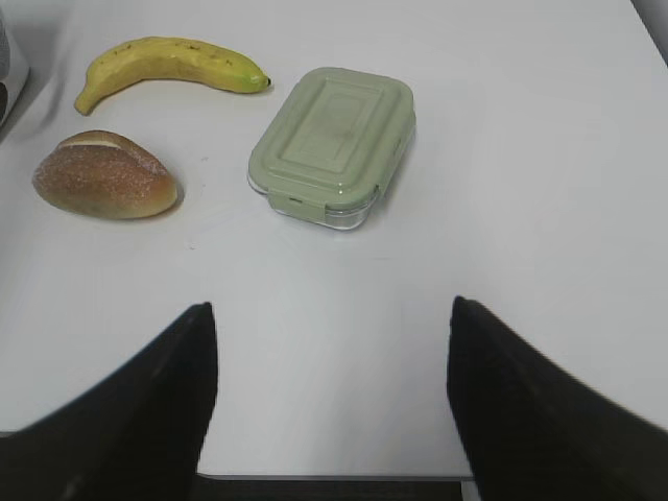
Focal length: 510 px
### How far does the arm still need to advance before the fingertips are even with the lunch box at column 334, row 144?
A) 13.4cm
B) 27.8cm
B

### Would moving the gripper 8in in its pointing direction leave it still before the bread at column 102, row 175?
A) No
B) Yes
B

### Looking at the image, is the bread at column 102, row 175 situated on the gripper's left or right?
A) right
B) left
B

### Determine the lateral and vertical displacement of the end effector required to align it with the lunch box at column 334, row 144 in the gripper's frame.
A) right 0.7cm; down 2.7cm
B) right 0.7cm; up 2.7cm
A

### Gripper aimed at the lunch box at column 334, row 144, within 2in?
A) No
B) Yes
B

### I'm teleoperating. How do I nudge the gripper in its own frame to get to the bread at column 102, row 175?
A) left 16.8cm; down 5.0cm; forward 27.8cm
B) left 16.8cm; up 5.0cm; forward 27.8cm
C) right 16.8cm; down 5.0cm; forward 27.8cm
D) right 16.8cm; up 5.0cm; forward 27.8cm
A

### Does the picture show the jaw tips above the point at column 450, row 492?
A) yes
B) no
A

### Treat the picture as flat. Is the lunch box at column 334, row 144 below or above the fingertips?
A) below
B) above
B

